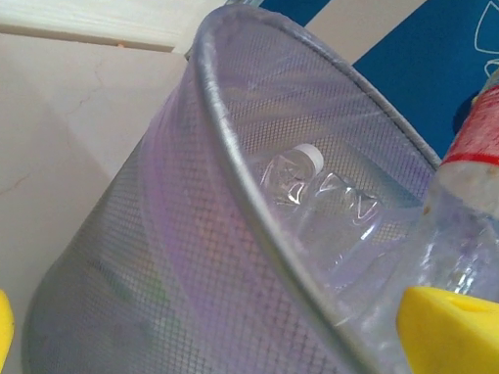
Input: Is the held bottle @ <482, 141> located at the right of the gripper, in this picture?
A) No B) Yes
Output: B) Yes
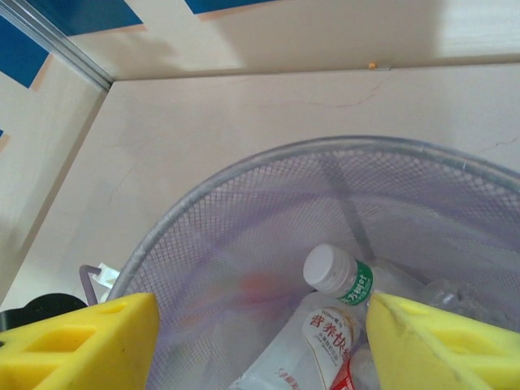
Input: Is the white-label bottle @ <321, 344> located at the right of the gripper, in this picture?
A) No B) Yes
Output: B) Yes
